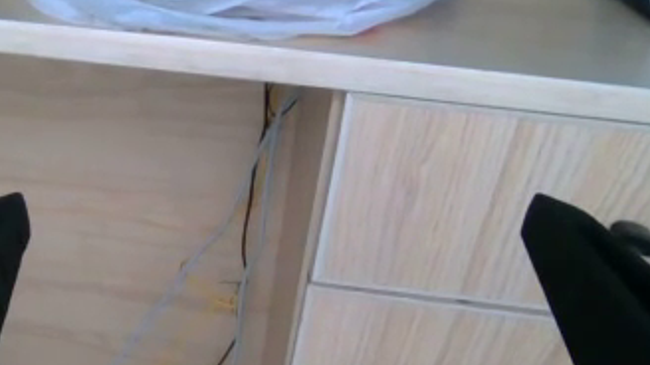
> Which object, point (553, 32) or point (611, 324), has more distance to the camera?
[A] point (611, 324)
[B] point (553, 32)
B
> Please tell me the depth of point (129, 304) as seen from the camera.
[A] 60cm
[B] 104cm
B
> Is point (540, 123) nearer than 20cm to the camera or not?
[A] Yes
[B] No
B
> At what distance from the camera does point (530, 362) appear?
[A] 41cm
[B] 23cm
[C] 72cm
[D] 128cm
A
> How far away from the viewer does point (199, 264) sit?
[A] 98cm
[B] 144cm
A
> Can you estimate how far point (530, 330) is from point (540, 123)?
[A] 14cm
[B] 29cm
A
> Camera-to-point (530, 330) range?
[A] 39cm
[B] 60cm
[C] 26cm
A
